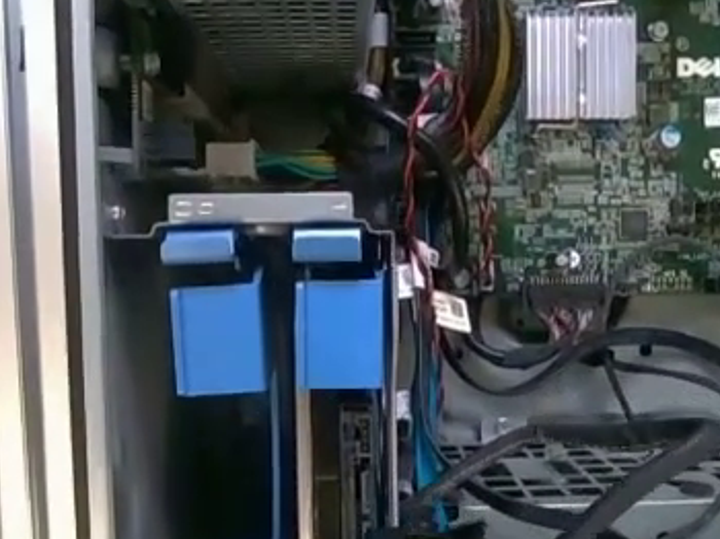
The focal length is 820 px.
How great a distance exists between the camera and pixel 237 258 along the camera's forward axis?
0.651ft

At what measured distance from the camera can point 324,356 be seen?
19.6cm

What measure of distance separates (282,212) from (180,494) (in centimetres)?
12.6

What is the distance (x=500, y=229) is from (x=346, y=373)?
15.6 centimetres

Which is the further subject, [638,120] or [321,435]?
[638,120]

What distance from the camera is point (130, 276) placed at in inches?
7.99

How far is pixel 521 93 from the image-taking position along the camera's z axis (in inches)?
13.11

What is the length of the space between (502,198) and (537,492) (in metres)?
0.123

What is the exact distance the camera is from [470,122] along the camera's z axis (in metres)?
0.276

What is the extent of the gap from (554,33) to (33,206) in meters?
0.229

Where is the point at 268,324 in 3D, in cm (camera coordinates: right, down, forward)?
(-2.3, 1.4, 20.4)

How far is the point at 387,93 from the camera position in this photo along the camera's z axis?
32.8 cm

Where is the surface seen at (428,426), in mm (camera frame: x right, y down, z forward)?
(22, 51, 263)

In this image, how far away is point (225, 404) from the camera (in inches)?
13.32

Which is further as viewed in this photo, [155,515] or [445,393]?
[445,393]

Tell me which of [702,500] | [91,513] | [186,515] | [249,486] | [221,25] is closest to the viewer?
[91,513]

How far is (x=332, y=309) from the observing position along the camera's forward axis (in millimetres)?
196

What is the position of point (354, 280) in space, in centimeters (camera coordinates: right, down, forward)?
(-0.1, 0.3, 19.6)

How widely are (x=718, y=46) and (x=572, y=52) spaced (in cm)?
6.3

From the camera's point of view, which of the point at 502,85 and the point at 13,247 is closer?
the point at 502,85

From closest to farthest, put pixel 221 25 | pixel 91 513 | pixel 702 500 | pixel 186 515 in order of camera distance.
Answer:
pixel 91 513
pixel 221 25
pixel 702 500
pixel 186 515

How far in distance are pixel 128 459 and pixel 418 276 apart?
4.61 inches

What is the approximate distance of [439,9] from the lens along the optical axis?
32.7 centimetres
